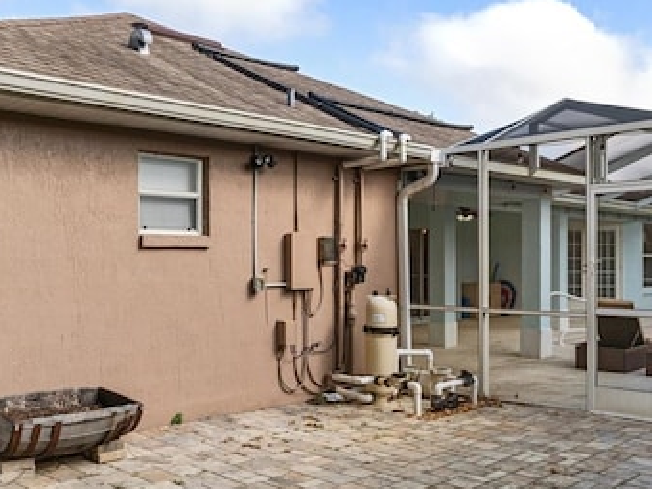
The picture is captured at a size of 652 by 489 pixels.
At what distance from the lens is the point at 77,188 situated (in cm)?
574

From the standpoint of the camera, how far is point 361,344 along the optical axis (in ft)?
26.2

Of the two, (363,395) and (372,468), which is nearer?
(372,468)

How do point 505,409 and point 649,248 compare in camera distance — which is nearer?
point 505,409

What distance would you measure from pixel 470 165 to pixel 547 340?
381 cm

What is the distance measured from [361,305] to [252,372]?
1.67m

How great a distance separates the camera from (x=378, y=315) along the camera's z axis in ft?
24.4

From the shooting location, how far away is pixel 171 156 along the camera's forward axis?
6.44 meters

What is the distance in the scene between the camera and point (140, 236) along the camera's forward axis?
616cm

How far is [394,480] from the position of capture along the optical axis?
477 cm

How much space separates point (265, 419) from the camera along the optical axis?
664 centimetres

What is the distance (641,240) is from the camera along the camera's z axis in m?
9.18

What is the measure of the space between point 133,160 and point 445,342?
250 inches

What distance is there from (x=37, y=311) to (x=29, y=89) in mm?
1718

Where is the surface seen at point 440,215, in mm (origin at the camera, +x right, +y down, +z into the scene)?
(1858, -462, 11602)

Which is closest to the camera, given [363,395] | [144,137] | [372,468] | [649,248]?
[372,468]

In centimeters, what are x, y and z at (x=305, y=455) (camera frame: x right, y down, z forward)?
(-16, 162, 539)

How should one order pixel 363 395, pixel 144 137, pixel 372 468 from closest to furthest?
pixel 372 468
pixel 144 137
pixel 363 395

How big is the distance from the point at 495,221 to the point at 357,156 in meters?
7.62

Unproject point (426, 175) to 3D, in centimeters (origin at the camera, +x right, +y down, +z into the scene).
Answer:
(116, -79, 819)

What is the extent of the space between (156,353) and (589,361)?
4123mm

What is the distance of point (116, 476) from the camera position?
481cm

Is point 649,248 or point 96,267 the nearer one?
point 96,267
